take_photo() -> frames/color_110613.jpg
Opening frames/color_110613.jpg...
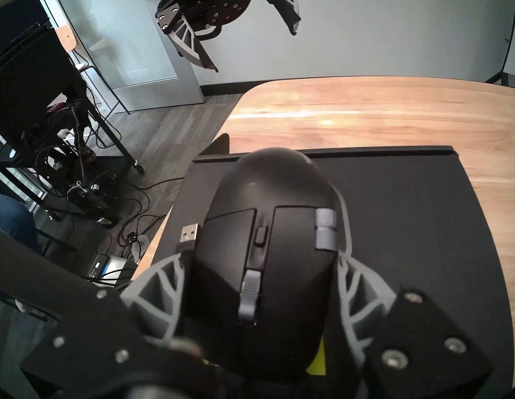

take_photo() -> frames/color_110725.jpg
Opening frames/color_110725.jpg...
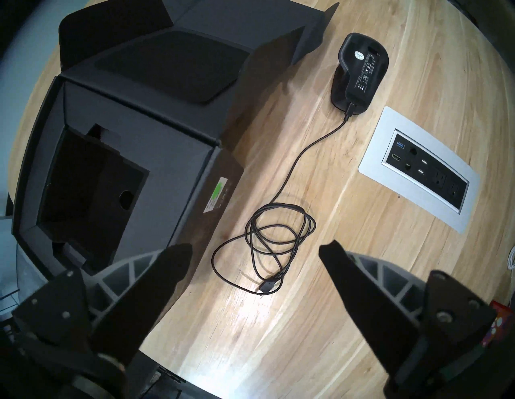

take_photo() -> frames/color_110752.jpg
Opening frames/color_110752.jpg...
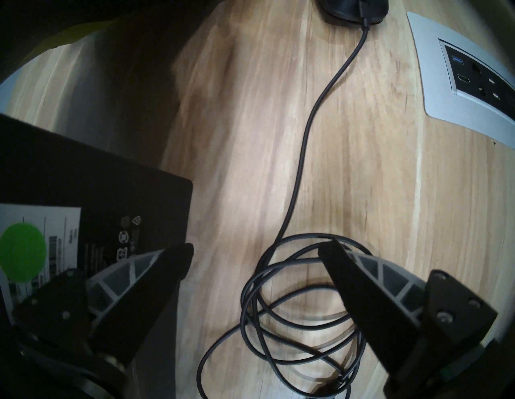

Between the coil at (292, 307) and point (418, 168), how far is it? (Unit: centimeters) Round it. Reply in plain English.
Just about 13 cm.
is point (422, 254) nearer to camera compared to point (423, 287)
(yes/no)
No.
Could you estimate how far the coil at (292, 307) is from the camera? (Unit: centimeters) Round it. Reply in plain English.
The depth is 13 cm.
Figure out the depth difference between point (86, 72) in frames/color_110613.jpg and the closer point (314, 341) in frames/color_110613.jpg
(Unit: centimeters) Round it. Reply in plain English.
By about 181 cm.
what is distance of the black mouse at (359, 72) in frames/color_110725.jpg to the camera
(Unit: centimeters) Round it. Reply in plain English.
The depth is 25 cm.
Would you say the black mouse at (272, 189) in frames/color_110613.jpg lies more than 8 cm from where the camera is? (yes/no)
Yes.
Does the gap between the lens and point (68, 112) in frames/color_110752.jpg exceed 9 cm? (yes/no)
Yes.
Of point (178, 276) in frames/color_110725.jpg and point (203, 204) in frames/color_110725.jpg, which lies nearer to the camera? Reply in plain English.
Point (178, 276) in frames/color_110725.jpg is closer to the camera.
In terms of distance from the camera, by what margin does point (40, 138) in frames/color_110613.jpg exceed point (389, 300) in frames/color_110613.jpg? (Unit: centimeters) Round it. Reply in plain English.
Estimated 86 cm.
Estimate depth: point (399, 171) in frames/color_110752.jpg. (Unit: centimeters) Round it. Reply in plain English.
13 cm, roughly.
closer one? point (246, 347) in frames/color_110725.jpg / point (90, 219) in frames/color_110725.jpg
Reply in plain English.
Point (90, 219) in frames/color_110725.jpg is the nearer one.
